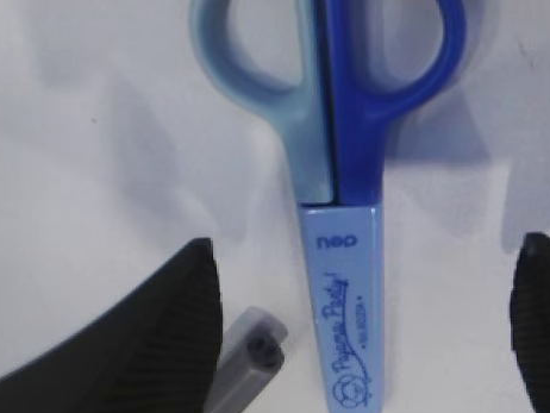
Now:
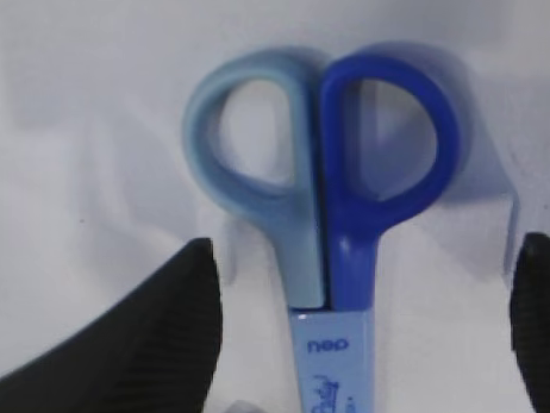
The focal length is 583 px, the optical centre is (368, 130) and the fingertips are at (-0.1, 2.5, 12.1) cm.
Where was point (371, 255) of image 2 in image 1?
[378, 148]
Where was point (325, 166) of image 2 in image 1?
[331, 54]
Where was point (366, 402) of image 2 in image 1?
[375, 303]
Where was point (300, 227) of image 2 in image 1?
[308, 120]
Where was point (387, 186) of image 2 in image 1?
[394, 77]
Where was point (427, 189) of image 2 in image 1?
[433, 78]
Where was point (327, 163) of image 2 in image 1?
[333, 51]
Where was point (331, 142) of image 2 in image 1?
[337, 27]
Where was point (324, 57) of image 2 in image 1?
out of view
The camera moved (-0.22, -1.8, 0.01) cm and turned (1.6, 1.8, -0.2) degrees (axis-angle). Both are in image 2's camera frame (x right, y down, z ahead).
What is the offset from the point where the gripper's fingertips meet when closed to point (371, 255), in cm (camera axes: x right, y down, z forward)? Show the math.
Same point in image 1: (378, 148)
Lens distortion: small
Without the rotation = (378, 148) rotated by (-1.6, -1.8, 0.2) degrees = (360, 164)
Parallax in y = 164 - 255 = -91 px
Pixels from centre = 164 - 130 = 34 px
Depth = (focal length * move down - pixels from centre * move ahead) / parallax = (583 * (-1.8) - 34 * 0.01) / (-91) = (-1049.4 - 0.34) / (-91) = -1049.74 / (-91) = 11.5 cm
Right of the camera = (x - centre x) * depth / focal length = (371 - 368) * 11.5 / 583 = 0.1 cm
Down from the camera = (y - centre y) * depth / focal length = (255 - 130) * 11.5 / 583 = 2.5 cm
From the fingertips = (right, down, depth) - fingertips = (0.1, 2.5, 11.5) - (-0.1, 2.5, 12.1) = (0.2, 0.0, -0.6) cm
If I closed now, would that point be between the fingertips? yes
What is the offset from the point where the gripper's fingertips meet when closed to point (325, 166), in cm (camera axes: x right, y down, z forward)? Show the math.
Same point in image 1: (331, 54)
Lens distortion: small
Without the rotation = (331, 54) rotated by (-1.6, -1.8, 0.2) degrees = (313, 70)
Parallax in y = 70 - 166 = -96 px
Pixels from centre = 70 - 130 = -60 px
Depth = (focal length * move down - pixels from centre * move ahead) / parallax = (583 * (-1.8) - (-60) * 0.01) / (-96) = (-1049.4 - (-0.6)) / (-96) = -1048.8 / (-96) = 10.9 cm
Right of the camera = (x - centre x) * depth / focal length = (325 - 368) * 10.9 / 583 = -0.8 cm
Down from the camera = (y - centre y) * depth / focal length = (166 - 130) * 10.9 / 583 = 0.7 cm
From the fingertips = (right, down, depth) - fingertips = (-0.8, 0.7, 10.9) - (-0.1, 2.5, 12.1) = (-0.7, -1.8, -1.2) cm
If I closed now, would that point be between the fingertips? no
